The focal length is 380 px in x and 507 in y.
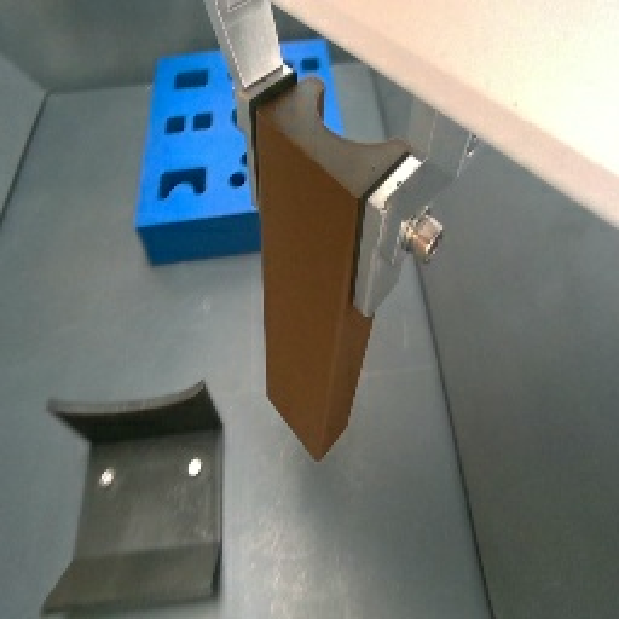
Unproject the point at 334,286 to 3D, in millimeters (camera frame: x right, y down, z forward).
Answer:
(12, -6, 134)

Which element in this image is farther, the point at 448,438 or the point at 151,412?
the point at 448,438

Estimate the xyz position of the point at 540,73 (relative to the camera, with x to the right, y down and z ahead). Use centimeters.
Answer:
(3.8, -2.9, 6.0)

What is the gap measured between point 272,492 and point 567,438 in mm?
227

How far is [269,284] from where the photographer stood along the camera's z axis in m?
0.17

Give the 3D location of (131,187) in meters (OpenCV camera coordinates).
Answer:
(-0.217, -0.117, 0.477)

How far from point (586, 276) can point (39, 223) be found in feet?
1.85

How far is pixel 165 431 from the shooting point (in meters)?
0.33

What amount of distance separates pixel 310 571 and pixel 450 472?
0.14 meters

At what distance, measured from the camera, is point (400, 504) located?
1.036 feet

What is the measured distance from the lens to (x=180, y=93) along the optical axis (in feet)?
1.54

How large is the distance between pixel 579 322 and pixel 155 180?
1.323 ft

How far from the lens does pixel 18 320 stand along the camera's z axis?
40.1 centimetres

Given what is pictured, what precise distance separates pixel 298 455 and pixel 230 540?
7.6 centimetres

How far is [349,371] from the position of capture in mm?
180

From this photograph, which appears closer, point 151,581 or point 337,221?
point 337,221

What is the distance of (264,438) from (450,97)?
0.30m

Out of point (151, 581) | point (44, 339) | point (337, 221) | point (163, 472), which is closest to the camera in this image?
point (337, 221)

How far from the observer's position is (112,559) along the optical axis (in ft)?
0.96

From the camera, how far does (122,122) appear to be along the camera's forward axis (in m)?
0.53

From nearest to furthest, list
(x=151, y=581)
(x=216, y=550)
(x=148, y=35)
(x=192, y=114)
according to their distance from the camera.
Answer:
(x=151, y=581) → (x=216, y=550) → (x=192, y=114) → (x=148, y=35)

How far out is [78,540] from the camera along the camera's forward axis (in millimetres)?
304

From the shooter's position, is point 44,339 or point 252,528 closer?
point 252,528
